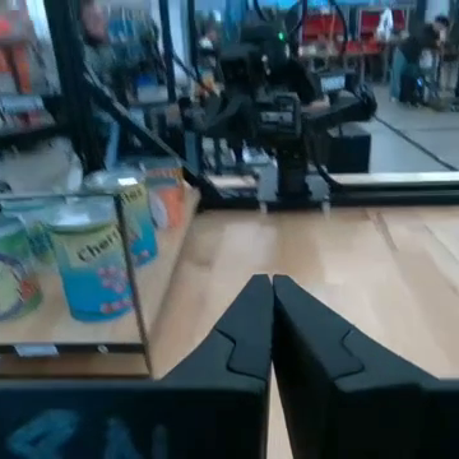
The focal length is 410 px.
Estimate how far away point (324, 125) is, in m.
0.74
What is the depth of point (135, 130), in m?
0.71
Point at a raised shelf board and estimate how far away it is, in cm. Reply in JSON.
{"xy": [32, 328], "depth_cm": 37.8}
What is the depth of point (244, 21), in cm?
60.6
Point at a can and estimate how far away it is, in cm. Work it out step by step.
Pixel: (96, 262)
Opposite edges: (77, 202), (103, 320)
Apparent span = sqrt((103 - 77)^2 + (320 - 202)^2) = 121 px
Actual span ≈ 11.2 cm
Distance from the camera = focal length * actual span / apparent span = 410 * 11.2 / 121 = 38.0 cm
